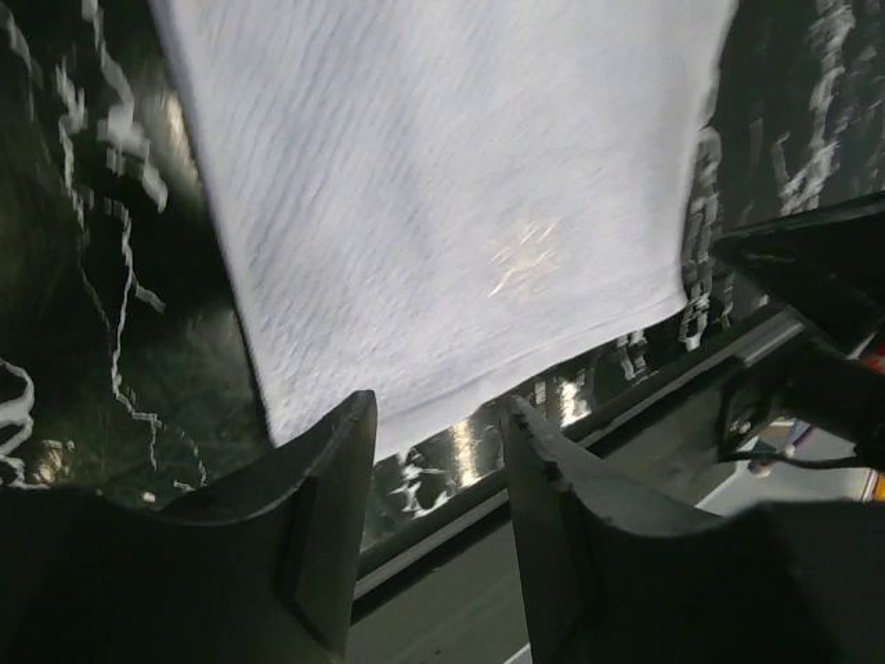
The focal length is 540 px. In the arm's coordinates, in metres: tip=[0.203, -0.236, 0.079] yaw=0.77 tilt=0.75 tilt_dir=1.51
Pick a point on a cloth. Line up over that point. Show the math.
Cloth: at (447, 180)
Going straight down, the gripper lands at: (331, 328)
Offset right in the image ≈ 0.050 m
Offset up in the image ≈ 0.052 m
Image right, in the arm's axes = (cos(yaw), sin(yaw)) = (cos(0.77), sin(0.77)) = (0.718, 0.696)
Image up, in the arm's axes = (-sin(yaw), cos(yaw)) = (-0.696, 0.718)
Move = offset right * image right + offset up * image up = 0.050 * (0.718, 0.696) + 0.052 * (-0.696, 0.718) = (0.000, 0.072) m
Target = tip + move = (0.203, -0.236) + (0.000, 0.072) = (0.203, -0.164) m
Distance to move = sqrt(0.000^2 + 0.072^2) = 0.072 m
Lined up already (within 0.02 m)? 0.072 >= 0.02, so no
